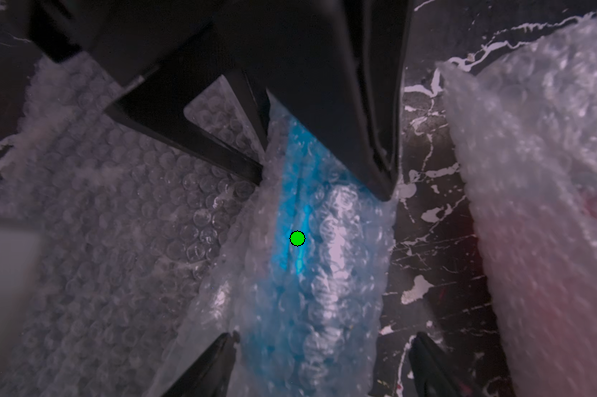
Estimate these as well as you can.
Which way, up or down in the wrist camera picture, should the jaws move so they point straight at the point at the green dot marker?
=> Up.
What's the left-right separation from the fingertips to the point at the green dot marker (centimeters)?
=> Left: 1.1 centimetres.
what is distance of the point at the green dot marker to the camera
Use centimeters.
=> 9.4 centimetres.
